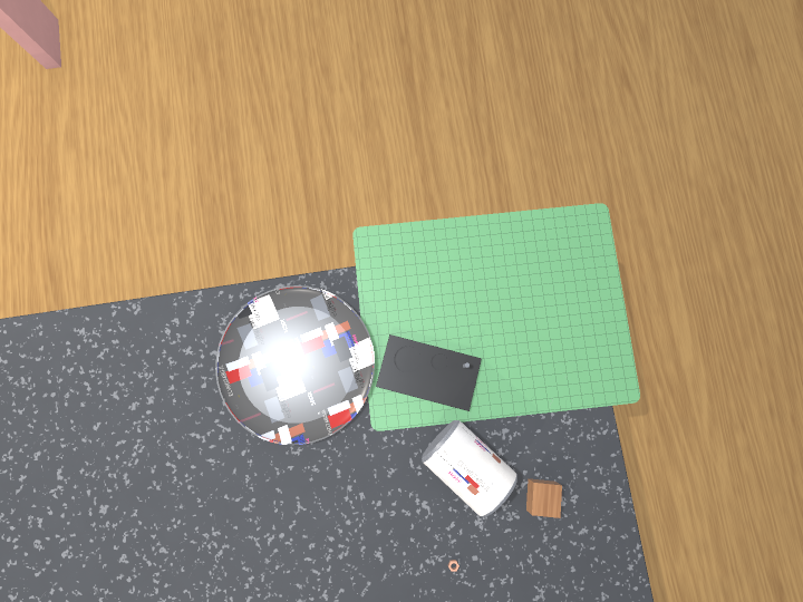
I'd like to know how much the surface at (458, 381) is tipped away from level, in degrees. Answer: approx. 0°
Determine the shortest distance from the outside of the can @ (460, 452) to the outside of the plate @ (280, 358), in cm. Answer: approx. 10.6 centimeters
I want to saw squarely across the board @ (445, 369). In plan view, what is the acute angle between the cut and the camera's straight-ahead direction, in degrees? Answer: approx. 15°
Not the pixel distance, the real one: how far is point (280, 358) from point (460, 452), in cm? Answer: approx. 28.4 centimeters
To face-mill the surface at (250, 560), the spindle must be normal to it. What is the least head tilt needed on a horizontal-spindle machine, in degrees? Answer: approx. 90°
